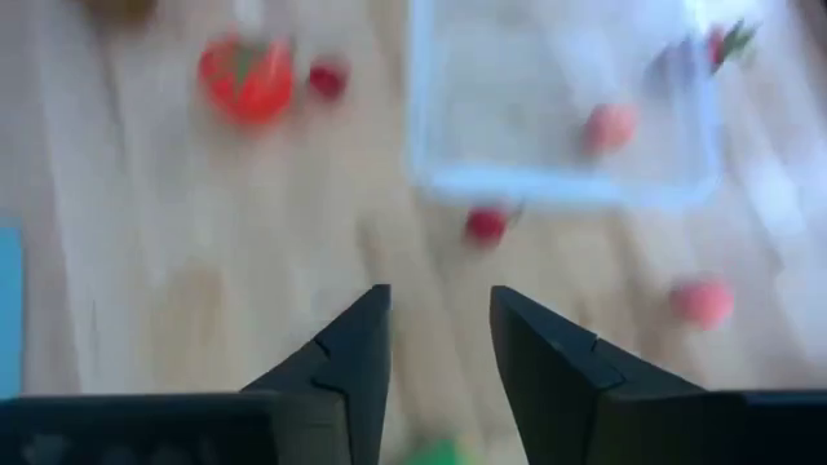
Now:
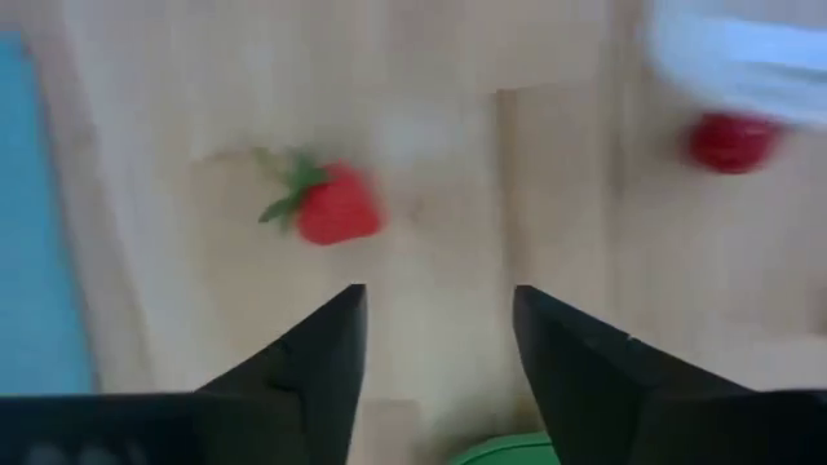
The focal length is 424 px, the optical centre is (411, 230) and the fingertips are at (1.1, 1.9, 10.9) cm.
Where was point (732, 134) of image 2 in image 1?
[482, 217]
